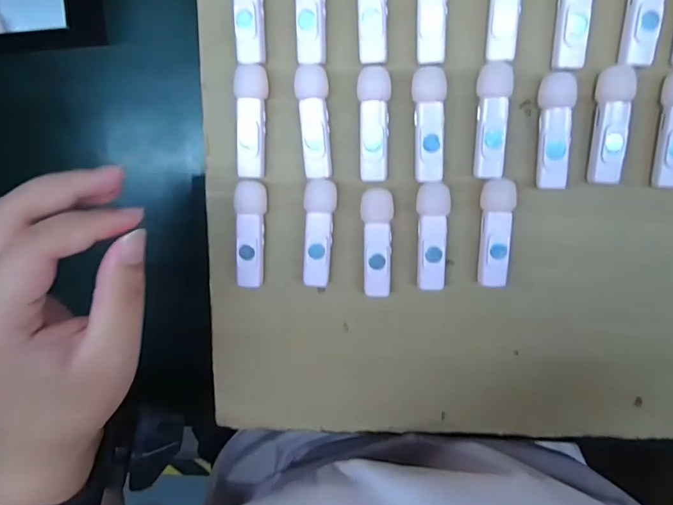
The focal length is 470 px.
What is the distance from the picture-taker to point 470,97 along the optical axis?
0.910 ft

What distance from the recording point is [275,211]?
29.4cm

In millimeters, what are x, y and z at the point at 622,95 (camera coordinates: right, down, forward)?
(160, -89, 266)

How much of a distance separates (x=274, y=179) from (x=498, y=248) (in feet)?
0.461

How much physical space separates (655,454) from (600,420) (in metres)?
0.212

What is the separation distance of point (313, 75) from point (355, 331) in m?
0.160

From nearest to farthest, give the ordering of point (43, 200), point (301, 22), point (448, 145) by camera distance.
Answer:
1. point (43, 200)
2. point (301, 22)
3. point (448, 145)

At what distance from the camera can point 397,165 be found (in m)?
0.290

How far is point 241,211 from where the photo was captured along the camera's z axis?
277mm

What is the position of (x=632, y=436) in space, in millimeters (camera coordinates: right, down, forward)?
(189, 117, 314)

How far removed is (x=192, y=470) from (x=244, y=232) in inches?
6.42

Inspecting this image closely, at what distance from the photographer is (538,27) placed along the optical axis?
10.64 inches

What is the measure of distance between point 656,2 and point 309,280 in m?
0.246

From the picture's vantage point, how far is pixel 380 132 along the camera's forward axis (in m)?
0.271

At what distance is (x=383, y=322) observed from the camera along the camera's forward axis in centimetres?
30.6

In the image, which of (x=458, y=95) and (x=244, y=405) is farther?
(x=244, y=405)

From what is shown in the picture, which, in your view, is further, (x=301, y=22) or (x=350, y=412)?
(x=350, y=412)

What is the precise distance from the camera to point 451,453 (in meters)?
0.314

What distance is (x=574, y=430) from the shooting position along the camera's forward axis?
317mm

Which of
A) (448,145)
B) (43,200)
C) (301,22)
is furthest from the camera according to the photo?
(448,145)

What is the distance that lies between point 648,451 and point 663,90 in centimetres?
35.7

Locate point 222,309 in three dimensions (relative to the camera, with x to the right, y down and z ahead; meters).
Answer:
(-0.074, 0.036, 0.302)

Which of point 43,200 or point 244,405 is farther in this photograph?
point 244,405
